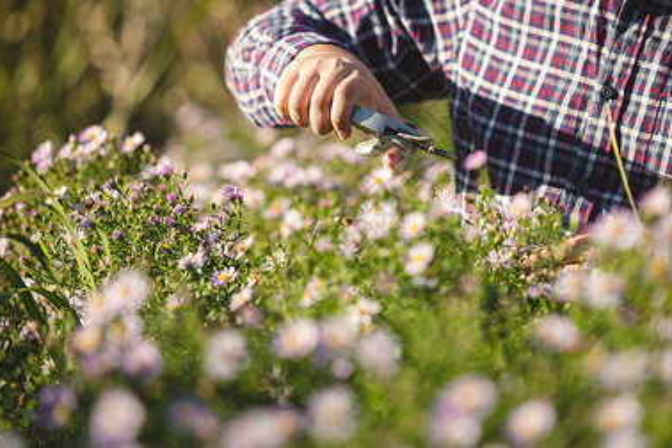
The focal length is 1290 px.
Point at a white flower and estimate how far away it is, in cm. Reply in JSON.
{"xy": [617, 230], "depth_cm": 89.4}
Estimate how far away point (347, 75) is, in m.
1.212
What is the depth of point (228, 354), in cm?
85.7
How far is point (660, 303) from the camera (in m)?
0.860
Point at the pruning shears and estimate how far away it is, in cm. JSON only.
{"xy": [390, 134], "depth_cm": 117.5}
